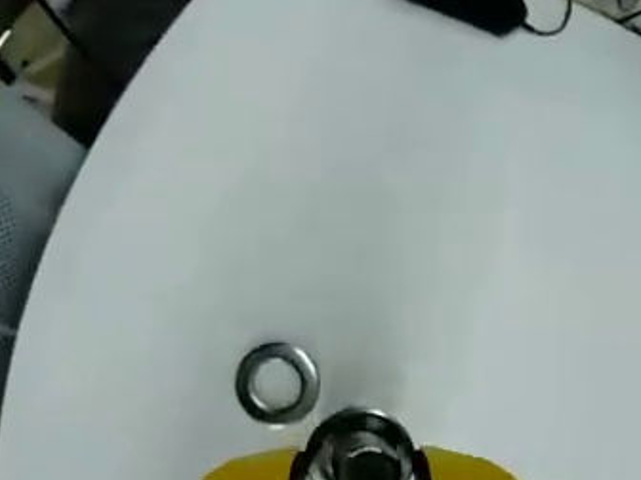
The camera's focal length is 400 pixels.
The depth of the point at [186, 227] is 19.2 centimeters.
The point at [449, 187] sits 19.7 centimeters from the camera.
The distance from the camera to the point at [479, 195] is 19.6 centimeters.
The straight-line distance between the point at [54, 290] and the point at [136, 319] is 5.7 centimeters.
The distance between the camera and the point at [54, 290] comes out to 18.2 centimeters.
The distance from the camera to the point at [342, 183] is 19.8 centimeters.
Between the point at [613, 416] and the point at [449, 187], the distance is 15.1 centimeters.
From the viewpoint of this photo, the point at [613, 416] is 15.4 centimeters away.
